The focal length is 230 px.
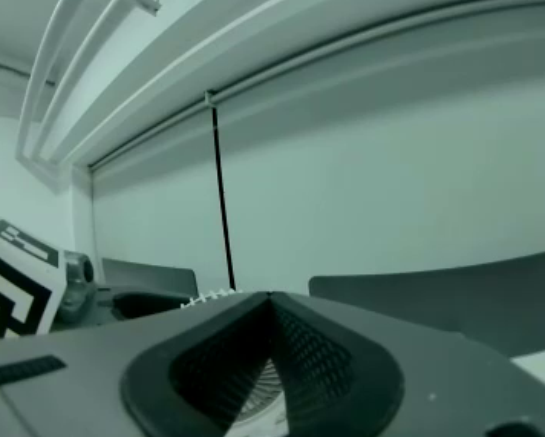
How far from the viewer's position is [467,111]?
522mm

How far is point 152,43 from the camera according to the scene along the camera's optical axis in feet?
2.655

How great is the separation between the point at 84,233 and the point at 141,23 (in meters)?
1.847

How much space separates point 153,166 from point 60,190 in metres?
1.684

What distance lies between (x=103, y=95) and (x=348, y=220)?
1552 millimetres

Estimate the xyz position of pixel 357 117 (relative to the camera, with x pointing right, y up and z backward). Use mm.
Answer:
(289, 336, -704)

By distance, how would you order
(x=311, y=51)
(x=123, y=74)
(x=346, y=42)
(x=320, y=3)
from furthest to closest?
(x=123, y=74), (x=311, y=51), (x=346, y=42), (x=320, y=3)

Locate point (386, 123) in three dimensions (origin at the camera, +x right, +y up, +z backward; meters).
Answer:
(0.371, 0.299, -0.658)

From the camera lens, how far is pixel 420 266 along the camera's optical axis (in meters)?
0.649

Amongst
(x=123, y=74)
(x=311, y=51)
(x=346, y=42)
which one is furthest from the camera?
(x=123, y=74)

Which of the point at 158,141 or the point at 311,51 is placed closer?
the point at 311,51

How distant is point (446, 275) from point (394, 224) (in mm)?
298

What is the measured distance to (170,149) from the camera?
123.2 cm

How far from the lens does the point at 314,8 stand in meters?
0.543

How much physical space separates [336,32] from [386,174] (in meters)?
0.550

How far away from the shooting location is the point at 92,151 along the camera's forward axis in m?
1.553

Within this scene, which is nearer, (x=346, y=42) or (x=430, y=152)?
(x=430, y=152)

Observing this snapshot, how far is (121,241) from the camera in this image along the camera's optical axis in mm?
1601

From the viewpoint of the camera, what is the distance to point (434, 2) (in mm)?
470

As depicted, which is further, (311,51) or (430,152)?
(311,51)

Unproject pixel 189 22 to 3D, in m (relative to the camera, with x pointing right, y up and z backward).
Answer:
(-0.357, 0.800, -0.725)

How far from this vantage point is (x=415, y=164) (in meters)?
0.628

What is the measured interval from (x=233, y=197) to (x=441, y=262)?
2.700 ft
